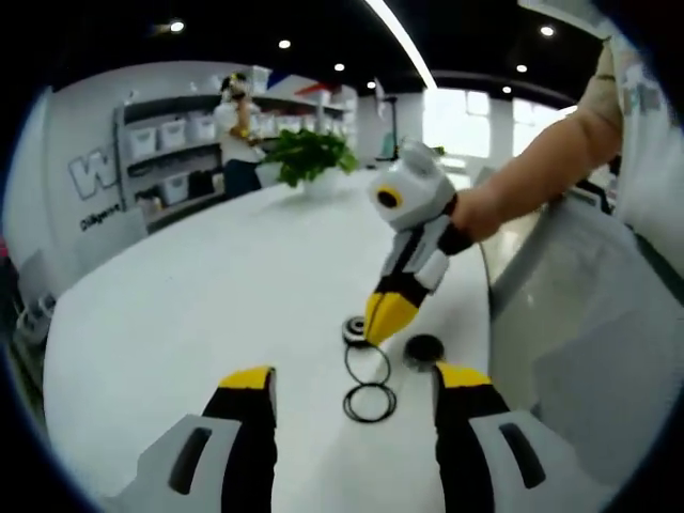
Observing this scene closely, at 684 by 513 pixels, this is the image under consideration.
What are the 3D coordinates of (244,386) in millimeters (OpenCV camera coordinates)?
(-46, 54, 81)

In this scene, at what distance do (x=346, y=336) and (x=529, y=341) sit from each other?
26.5 cm

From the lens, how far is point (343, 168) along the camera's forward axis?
32.28 inches

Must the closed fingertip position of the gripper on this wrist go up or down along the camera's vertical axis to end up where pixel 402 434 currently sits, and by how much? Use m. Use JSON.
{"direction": "down", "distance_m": 0.089}

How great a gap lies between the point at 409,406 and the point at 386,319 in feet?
0.298

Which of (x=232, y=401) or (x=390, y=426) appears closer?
(x=232, y=401)

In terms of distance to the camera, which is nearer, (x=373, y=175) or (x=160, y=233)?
(x=160, y=233)

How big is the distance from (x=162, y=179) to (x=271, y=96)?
156.4cm

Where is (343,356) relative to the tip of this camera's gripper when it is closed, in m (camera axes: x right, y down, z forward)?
(-0.010, 0.044, 0.120)

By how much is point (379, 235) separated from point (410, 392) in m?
0.384

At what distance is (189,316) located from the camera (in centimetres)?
29.0

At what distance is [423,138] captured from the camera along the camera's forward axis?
14.149 ft

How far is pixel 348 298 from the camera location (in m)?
0.325

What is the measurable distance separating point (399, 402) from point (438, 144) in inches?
206.12

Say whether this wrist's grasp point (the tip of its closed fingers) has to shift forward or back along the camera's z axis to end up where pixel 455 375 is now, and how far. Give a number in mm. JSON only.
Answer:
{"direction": "back", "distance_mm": 25}

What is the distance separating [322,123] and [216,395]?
3.708m

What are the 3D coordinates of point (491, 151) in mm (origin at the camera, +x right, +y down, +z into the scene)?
(3034, -2397, 3765)

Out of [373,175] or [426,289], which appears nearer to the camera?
[426,289]

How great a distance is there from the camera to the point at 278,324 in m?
0.282

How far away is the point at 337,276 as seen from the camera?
38.0cm

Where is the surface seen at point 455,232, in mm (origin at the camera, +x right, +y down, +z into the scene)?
(108, -31, 213)

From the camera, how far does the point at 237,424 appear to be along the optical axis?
56 millimetres

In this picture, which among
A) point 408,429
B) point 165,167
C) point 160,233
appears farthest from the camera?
point 165,167

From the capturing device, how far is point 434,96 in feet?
12.438

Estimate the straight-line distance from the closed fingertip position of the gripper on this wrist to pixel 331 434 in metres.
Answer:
0.101

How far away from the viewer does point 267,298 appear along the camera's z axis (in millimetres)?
331

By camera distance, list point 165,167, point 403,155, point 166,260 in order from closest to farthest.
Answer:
point 403,155 < point 166,260 < point 165,167
